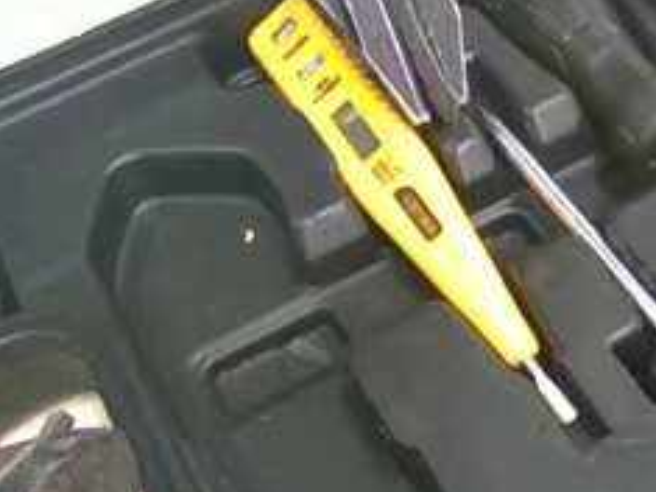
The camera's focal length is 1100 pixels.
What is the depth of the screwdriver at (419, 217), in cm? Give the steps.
True span ≈ 1.5 cm
Edge pixels: (392, 237), (453, 193)
Span in the image = sqrt((453 - 392)^2 + (237 - 193)^2) = 75 px
Distance from the camera = focal length * true span / span in the image = 1100 * 1.5 / 75 = 22.0 cm
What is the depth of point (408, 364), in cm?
20.1
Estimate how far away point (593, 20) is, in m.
0.24
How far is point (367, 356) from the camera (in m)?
0.20
